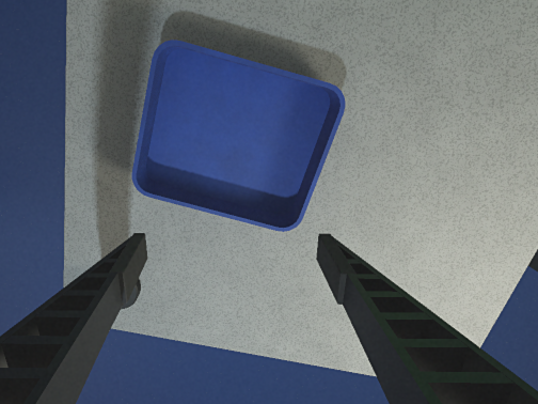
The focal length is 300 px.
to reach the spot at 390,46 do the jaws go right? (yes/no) yes
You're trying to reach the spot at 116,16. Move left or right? left
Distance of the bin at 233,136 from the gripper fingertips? approximately 33.9 centimetres
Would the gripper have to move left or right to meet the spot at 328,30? right
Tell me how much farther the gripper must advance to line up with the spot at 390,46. approximately 33.4 centimetres
